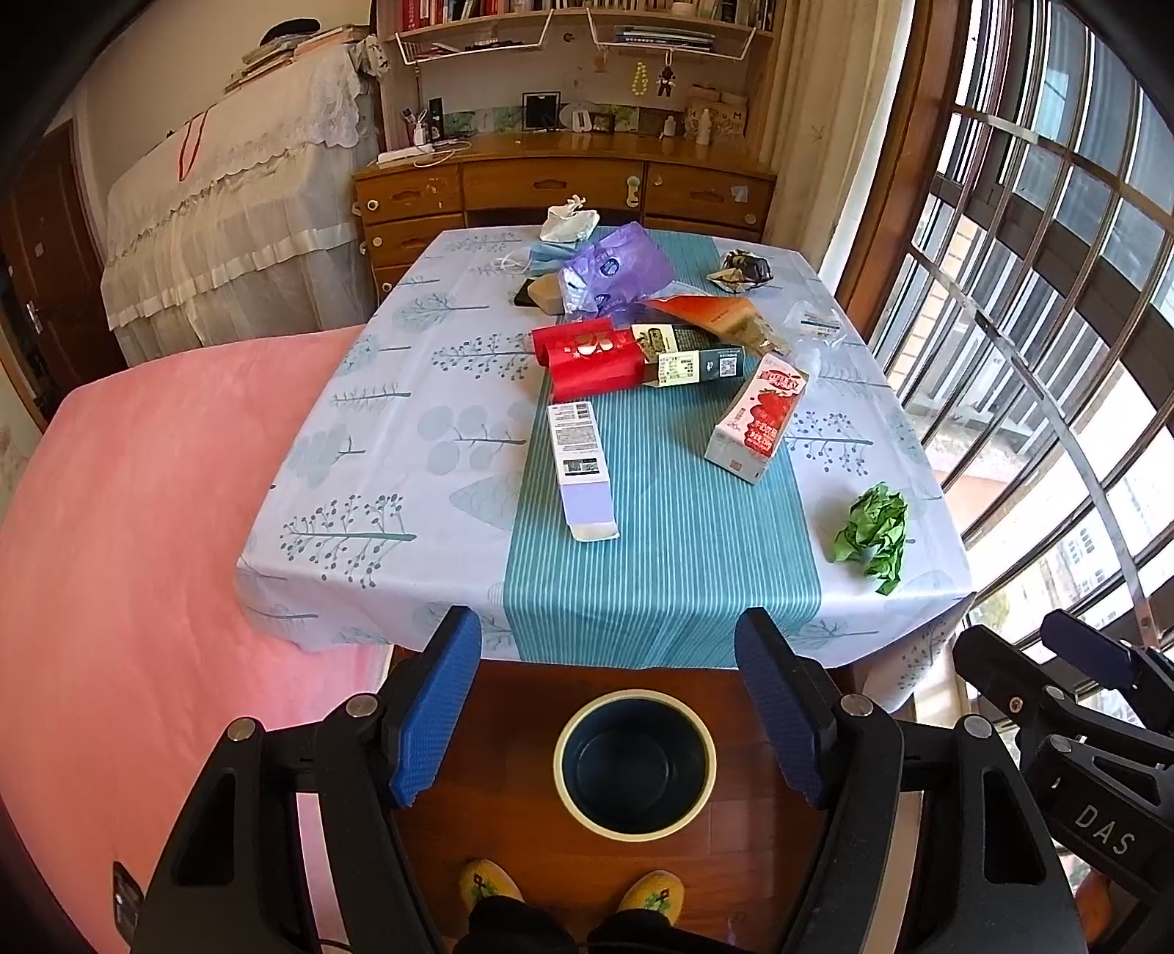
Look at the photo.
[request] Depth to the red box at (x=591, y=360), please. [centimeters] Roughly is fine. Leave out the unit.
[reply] 39
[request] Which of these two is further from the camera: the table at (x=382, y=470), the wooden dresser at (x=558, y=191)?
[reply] wooden dresser
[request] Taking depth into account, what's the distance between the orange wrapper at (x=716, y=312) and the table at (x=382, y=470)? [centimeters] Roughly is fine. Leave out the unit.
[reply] 37
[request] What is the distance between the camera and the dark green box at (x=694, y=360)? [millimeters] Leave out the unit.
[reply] 384
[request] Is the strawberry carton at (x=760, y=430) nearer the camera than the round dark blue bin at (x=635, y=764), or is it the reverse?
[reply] strawberry carton
